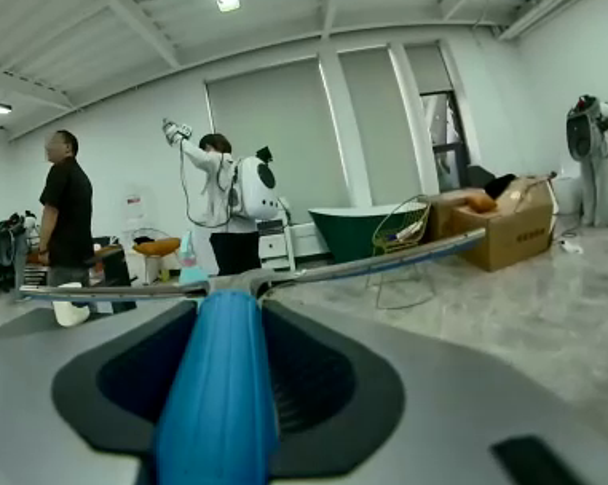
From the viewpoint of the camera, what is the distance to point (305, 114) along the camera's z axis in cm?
273.0

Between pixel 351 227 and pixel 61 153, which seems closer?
pixel 61 153

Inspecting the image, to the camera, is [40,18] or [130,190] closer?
[40,18]

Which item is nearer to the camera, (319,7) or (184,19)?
(184,19)

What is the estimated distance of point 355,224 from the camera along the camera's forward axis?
230.6cm

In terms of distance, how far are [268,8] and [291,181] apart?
1.995 meters

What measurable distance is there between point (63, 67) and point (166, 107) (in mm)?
1444

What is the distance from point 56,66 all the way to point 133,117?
1209mm

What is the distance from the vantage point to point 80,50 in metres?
1.253

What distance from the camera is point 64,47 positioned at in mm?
1084

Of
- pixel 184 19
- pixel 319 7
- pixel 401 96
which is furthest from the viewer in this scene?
pixel 401 96

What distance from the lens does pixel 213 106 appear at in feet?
8.376

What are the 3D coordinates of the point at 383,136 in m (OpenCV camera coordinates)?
(1.060, -1.272, 2.912)

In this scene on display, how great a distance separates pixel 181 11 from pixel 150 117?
145.4cm

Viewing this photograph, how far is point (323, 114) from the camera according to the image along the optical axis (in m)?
2.759

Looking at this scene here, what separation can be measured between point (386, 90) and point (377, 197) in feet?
4.525

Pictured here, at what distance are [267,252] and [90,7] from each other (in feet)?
9.181

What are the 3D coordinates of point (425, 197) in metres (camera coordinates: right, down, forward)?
(1.343, -0.443, 2.645)

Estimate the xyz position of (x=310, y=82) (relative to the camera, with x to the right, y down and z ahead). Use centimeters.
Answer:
(18.3, -196.3, 264.0)

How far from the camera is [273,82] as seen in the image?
2582 mm

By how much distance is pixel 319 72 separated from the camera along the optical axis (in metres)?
2.627

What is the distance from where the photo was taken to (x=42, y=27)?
71.7cm

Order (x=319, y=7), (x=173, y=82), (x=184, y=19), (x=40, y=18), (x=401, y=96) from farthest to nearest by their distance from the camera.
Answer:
(x=401, y=96) → (x=173, y=82) → (x=319, y=7) → (x=184, y=19) → (x=40, y=18)
